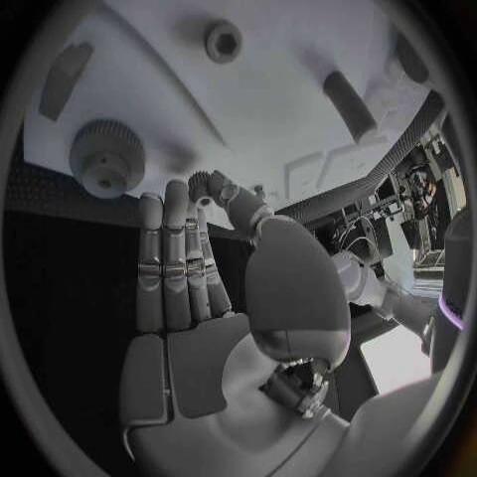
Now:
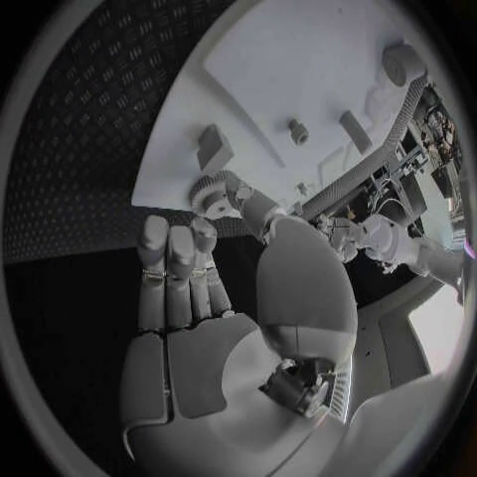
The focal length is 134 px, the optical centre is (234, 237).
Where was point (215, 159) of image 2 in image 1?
moved
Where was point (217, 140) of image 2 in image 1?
moved
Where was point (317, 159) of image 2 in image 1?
[284, 156]
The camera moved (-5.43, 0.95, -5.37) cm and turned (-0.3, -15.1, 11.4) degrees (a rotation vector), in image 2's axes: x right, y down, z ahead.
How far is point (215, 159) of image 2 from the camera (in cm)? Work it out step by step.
Match in image 1: it moved, so can't triangulate
Estimated depth: about 7.7 cm
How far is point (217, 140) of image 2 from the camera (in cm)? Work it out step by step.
Match in image 1: it moved, so can't triangulate
Estimated depth: about 7.4 cm
